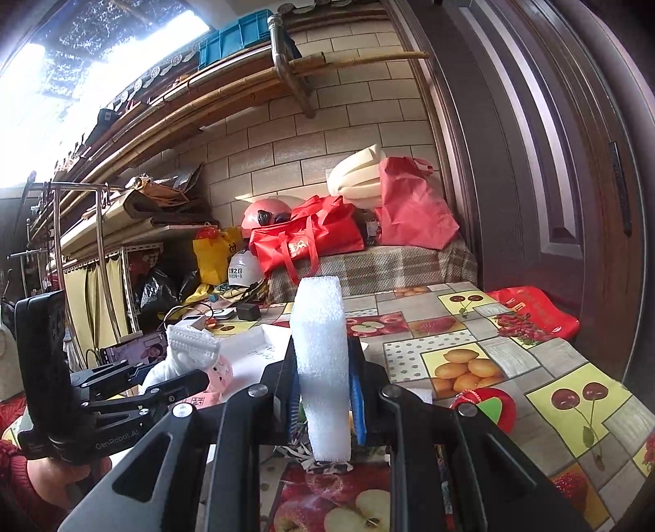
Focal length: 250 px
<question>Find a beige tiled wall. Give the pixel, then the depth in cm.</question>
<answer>(328, 122), 109.0 centimeters</answer>
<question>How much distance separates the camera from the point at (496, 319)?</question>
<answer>The point at (496, 319) lies at roughly 39.2 centimeters from the camera.</answer>
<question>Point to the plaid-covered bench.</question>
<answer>(377, 266)</answer>
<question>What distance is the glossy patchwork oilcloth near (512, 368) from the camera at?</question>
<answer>The z-distance from the camera to the glossy patchwork oilcloth near (512, 368) is 24.8 centimeters.</answer>
